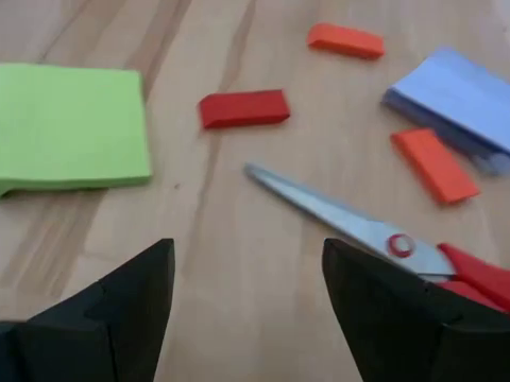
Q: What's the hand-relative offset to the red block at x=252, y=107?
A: right 1.0 centimeters; up 3.4 centimeters; forward 9.9 centimeters
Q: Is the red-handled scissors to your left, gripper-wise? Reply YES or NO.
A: NO
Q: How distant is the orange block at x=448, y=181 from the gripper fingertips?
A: 12.8 centimeters
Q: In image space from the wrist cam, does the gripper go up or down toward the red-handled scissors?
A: down
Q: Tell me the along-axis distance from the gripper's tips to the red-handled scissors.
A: 2.2 centimeters
